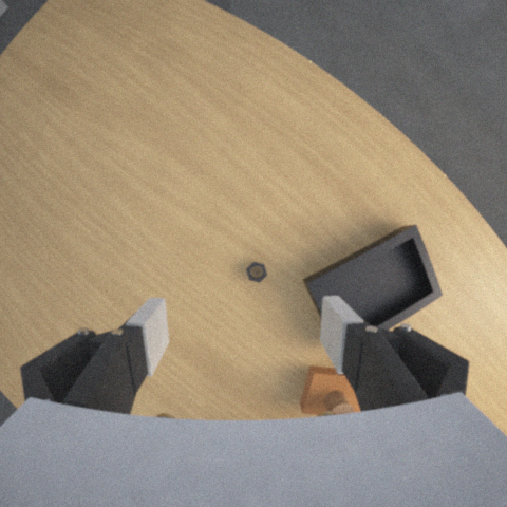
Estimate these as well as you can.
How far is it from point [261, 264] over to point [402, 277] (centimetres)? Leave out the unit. 13.1
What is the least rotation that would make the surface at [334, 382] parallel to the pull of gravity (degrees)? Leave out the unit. 90
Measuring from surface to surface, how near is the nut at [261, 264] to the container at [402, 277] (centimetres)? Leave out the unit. 3.1
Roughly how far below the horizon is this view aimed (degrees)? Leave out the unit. 88
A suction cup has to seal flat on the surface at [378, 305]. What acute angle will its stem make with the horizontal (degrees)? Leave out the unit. 90
